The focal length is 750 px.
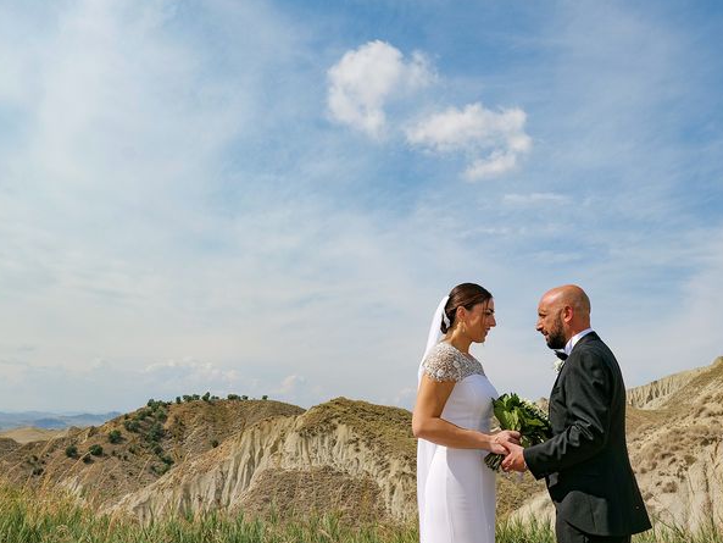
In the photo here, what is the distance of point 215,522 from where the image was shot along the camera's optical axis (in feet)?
25.7

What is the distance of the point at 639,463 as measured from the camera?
70.9 feet

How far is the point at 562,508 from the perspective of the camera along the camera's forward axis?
13.7 feet

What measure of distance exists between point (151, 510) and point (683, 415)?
20933 mm

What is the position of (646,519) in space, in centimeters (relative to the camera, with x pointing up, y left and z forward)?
(-141, -163, 427)

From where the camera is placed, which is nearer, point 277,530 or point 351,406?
point 277,530

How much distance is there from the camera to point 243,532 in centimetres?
749

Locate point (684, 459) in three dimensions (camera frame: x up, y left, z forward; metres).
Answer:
(-5.16, -8.87, 20.53)

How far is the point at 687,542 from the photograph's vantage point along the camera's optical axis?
7.16 metres

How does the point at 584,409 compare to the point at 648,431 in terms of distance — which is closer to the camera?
the point at 584,409

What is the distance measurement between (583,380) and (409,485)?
2288cm

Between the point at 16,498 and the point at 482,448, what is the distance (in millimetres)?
7538

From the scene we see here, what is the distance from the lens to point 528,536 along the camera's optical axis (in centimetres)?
782

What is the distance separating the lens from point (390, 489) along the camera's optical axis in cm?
2589

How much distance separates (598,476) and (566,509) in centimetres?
25

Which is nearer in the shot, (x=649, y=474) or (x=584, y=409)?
(x=584, y=409)

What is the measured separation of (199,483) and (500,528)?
26.1 meters

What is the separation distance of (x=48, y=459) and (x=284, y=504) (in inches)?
1261

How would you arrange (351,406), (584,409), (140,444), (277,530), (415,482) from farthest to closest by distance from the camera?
(140,444) → (351,406) → (415,482) → (277,530) → (584,409)

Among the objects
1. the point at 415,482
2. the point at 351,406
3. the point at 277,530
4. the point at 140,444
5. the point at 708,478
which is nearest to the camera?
the point at 277,530

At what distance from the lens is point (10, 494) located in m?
9.90

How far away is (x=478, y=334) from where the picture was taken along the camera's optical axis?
4665mm

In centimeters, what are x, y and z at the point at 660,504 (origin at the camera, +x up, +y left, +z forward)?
(-590, -757, 1893)
